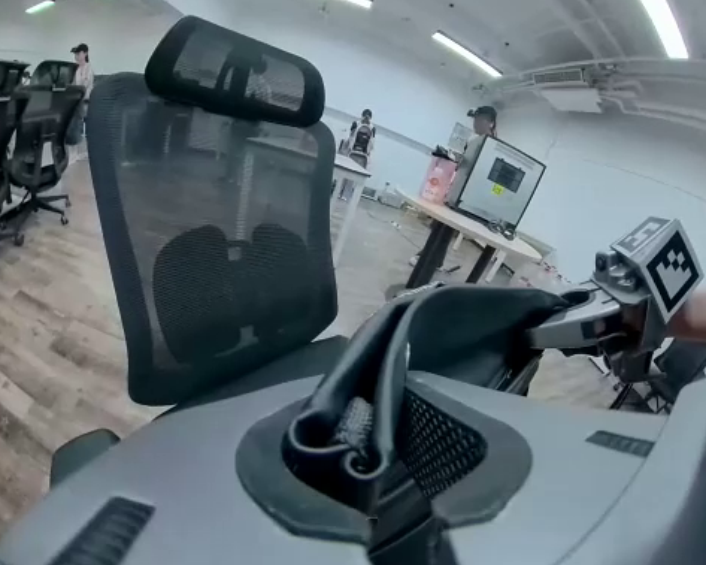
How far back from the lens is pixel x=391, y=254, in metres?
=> 2.347 metres
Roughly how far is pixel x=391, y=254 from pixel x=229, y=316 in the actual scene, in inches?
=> 81.6 inches
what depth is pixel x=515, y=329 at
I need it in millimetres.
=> 174 millimetres
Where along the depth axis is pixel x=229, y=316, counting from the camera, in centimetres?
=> 40.9 centimetres
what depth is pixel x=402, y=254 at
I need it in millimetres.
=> 2432 millimetres
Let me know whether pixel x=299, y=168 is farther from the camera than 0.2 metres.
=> yes
